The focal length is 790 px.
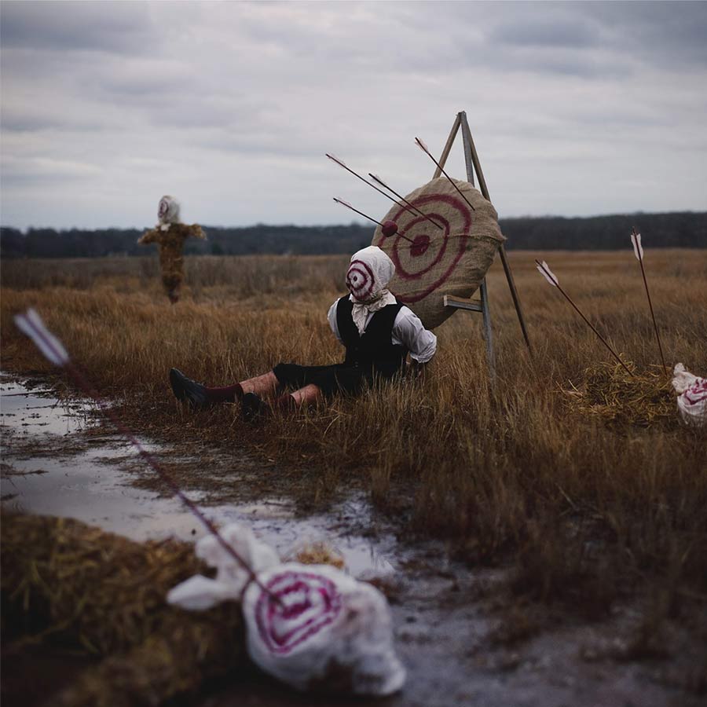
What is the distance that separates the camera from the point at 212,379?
6789mm

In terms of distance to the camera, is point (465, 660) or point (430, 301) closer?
point (465, 660)

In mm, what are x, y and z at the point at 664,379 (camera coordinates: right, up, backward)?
(2125, -175, -5387)

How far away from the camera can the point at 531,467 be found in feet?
13.1

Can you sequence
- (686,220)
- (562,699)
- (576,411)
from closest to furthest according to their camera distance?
1. (562,699)
2. (576,411)
3. (686,220)

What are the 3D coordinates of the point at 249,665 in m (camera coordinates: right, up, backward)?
(-0.33, -0.98, -2.46)

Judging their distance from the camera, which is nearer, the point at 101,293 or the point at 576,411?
the point at 576,411

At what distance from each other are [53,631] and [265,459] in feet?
7.50

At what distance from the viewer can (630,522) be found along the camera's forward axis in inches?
133

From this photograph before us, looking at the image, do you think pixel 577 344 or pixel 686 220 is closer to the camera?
pixel 577 344

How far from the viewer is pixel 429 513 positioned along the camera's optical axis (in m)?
3.52

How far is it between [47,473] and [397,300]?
271 cm

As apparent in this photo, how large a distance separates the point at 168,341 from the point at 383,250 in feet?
8.86

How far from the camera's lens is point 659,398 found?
5.25 metres

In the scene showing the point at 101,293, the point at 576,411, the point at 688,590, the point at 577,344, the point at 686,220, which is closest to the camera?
the point at 688,590

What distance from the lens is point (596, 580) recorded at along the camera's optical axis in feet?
9.20

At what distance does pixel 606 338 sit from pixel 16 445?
18.3 ft

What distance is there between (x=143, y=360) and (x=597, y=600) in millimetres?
5484

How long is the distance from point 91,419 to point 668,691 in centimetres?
474

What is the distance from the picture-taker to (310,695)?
2.32 metres

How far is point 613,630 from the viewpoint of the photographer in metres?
2.58

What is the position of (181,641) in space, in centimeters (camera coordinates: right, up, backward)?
(-50, -84, -231)

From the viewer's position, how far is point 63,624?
2.52m
